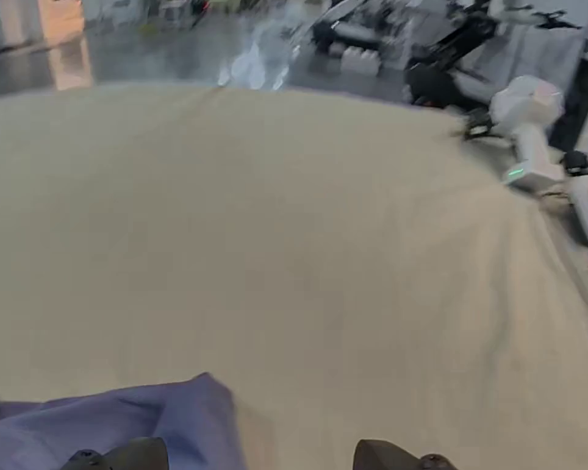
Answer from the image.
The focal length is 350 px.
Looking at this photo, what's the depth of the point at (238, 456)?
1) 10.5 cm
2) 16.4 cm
2
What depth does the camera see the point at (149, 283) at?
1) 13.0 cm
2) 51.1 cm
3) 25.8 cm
3
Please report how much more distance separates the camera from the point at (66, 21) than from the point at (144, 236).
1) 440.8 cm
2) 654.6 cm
1
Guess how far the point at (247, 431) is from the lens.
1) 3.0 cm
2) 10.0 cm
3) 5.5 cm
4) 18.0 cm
4
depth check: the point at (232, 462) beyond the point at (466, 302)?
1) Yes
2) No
2
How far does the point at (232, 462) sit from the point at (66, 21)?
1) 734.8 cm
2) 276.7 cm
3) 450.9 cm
1
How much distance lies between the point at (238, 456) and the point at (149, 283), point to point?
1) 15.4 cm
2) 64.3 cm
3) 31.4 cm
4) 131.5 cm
1
